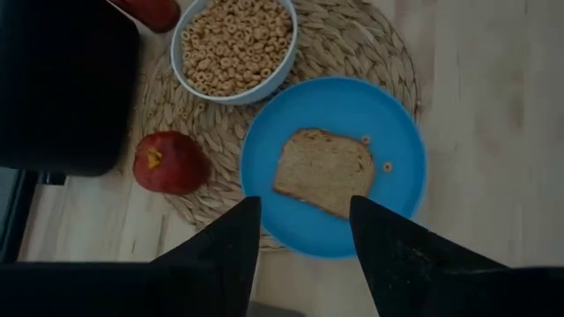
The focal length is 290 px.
Do you know how wide the toast slice is (metres)? Just the number. 0.107
i need the depth for the toast slice
Answer in metres. Just the number. 0.325
